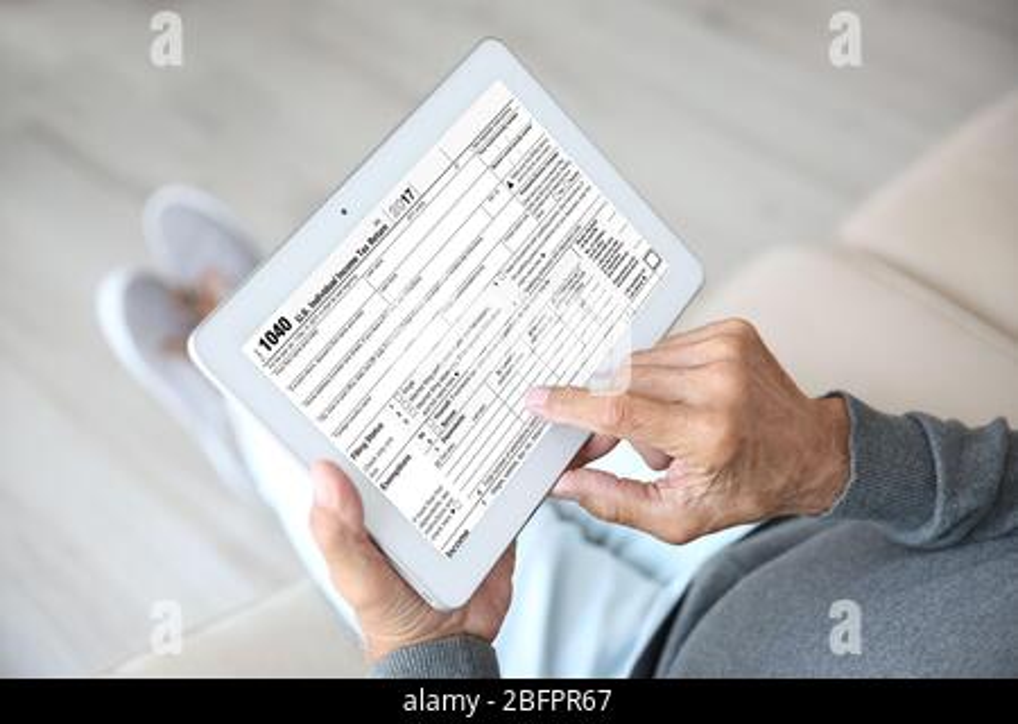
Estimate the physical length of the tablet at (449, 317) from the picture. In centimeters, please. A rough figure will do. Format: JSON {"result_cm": 25}
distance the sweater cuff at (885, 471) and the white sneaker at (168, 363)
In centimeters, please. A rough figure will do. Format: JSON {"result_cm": 70}
